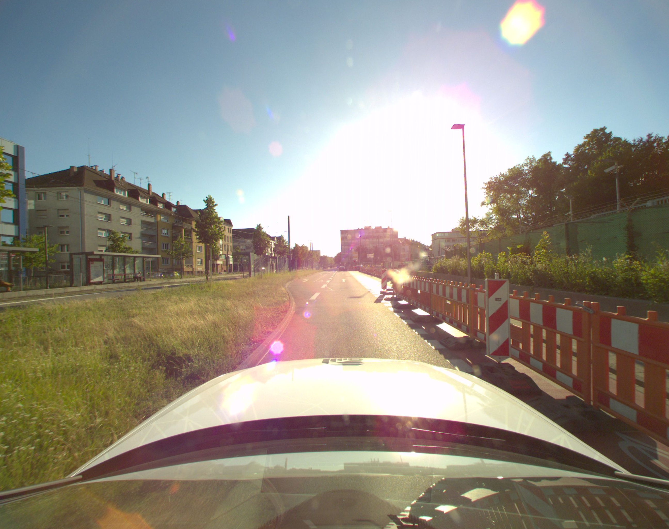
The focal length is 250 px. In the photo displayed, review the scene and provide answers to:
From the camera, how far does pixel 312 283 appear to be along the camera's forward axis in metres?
21.5

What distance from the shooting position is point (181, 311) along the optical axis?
7.44m

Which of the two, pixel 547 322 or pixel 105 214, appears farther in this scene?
pixel 105 214

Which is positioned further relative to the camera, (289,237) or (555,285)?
(289,237)

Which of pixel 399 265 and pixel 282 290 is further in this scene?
pixel 399 265

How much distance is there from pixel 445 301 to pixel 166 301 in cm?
1038

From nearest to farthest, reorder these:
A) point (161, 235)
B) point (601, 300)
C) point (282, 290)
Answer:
1. point (601, 300)
2. point (282, 290)
3. point (161, 235)

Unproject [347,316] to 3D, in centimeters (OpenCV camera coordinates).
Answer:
(25, 157, 741)

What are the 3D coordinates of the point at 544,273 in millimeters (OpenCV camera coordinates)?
(6219, 311, 7565)

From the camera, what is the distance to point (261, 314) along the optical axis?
24.2 feet

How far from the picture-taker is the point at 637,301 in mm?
4746

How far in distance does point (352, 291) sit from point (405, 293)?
5686 millimetres

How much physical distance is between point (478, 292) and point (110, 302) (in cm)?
1563

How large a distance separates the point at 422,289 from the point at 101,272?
91.2 ft

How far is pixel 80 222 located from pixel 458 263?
5438cm

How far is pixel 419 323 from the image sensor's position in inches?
257

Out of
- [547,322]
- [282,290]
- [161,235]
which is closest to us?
[547,322]

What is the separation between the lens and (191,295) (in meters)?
12.1

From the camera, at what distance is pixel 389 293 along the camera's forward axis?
1338 centimetres

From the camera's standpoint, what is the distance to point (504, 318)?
341 centimetres

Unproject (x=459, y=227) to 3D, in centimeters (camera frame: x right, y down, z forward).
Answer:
(2514, -739, 5249)

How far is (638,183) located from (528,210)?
18.1m

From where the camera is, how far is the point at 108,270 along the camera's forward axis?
2320 centimetres
